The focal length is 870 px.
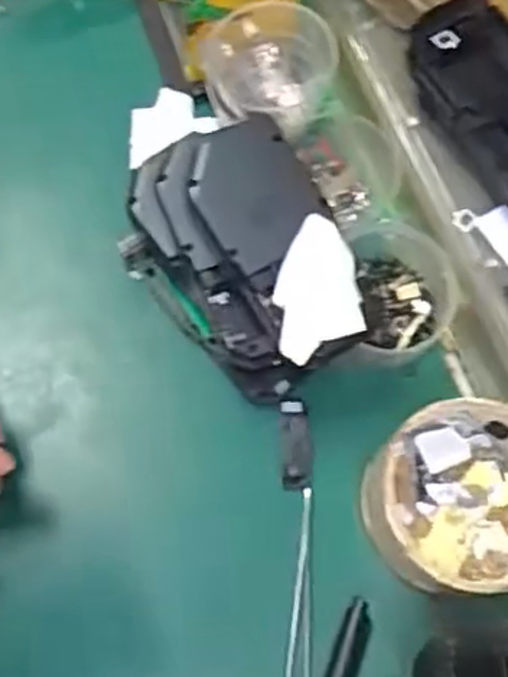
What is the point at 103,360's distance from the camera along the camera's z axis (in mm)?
454

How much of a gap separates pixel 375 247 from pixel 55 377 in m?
0.186

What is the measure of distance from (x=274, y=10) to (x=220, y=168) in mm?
101

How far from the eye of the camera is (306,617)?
0.432m

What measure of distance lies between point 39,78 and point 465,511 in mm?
337

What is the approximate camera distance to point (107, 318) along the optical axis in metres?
0.462

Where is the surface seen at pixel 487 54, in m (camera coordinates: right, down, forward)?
(0.114, -0.140, 0.418)

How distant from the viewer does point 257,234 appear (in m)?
0.395

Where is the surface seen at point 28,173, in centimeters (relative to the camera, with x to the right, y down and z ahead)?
(-13.1, -9.6, 49.1)

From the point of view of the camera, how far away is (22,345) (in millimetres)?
458

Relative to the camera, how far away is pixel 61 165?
493 millimetres

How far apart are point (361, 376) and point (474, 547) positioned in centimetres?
9.6

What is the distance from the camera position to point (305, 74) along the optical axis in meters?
0.465

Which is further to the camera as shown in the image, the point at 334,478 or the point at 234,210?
the point at 334,478

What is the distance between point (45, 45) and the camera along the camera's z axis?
51.1 centimetres

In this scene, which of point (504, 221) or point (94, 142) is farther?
point (94, 142)

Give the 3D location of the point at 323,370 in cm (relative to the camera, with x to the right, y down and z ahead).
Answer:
(3.5, 1.5, 45.1)

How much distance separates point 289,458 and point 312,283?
10.2 centimetres

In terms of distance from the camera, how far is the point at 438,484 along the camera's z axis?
430mm

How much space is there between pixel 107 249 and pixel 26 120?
0.323 ft

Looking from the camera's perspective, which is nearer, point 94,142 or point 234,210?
point 234,210
